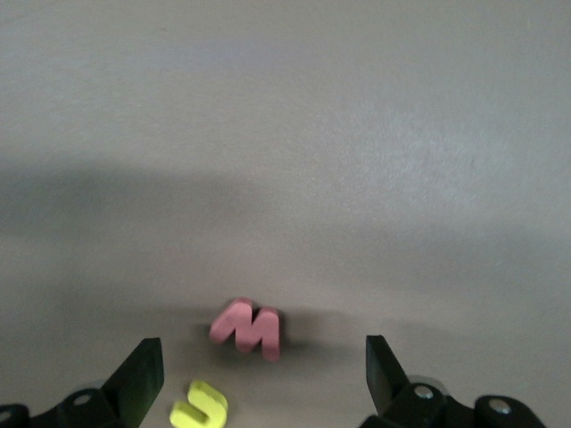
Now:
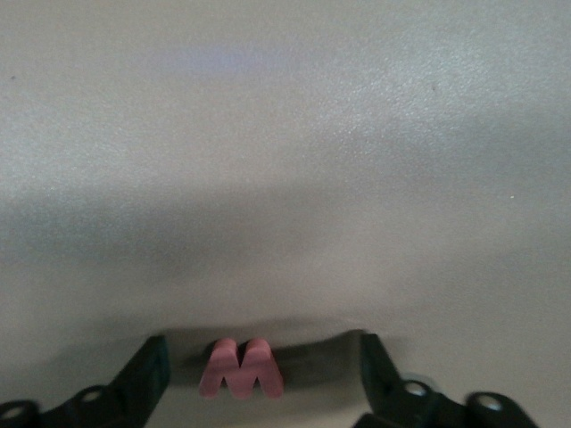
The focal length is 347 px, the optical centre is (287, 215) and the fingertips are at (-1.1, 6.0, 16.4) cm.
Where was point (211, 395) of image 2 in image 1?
[219, 341]
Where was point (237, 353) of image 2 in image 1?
[252, 311]
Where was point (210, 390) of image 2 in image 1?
[221, 336]
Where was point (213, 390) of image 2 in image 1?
[223, 338]
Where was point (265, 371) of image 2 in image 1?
[270, 334]
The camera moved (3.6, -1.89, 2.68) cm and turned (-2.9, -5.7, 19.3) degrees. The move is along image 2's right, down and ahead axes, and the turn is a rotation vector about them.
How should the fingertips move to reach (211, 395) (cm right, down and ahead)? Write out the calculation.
Match in image 1: (219, 341)
Lens distortion: small
Without the rotation = (219, 341) rotated by (2.9, 5.7, -19.3) degrees = (296, 330)
Disparity in x = 296 - 211 = 85 px
Pixels from centre = 296 - 287 = 9 px
Depth = (focal length * move right - pixels from centre * move ahead) / disparity = (347 * 3.6 - 9 * 2.68) / 85 = (1249.2 - 24.12) / 85 = 1225.08 / 85 = 14.4 cm
Right of the camera = (x - centre x) * depth / focal length = (211 - 287) * 14.4 / 347 = -3.2 cm
Down from the camera = (y - centre y) * depth / focal length = (395 - 215) * 14.4 / 347 = 7.5 cm
Offset = (right, down, depth) - fingertips = (-3.2, 7.5, 14.4) - (-1.1, 6.0, 16.4) = (-2.1, 1.5, -2.0) cm
Between the fingers? maybe
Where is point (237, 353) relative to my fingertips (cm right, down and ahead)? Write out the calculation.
Match in image 1: (252, 311)
Lens distortion: small
Without the rotation = (252, 311) rotated by (2.9, 5.7, -19.3) degrees = (317, 293)
Disparity in x = 317 - 237 = 80 px
Pixels from centre = 317 - 287 = 30 px
Depth = (focal length * move right - pixels from centre * move ahead) / disparity = (347 * 3.6 - 30 * 2.68) / 80 = (1249.2 - 80.4) / 80 = 1168.8 / 80 = 14.6 cm
Right of the camera = (x - centre x) * depth / focal length = (237 - 287) * 14.6 / 347 = -2.1 cm
Down from the camera = (y - centre y) * depth / focal length = (353 - 215) * 14.6 / 347 = 5.8 cm
Offset = (right, down, depth) - fingertips = (-2.1, 5.8, 14.6) - (-1.1, 6.0, 16.4) = (-1.0, -0.2, -1.8) cm
Between the fingers? yes
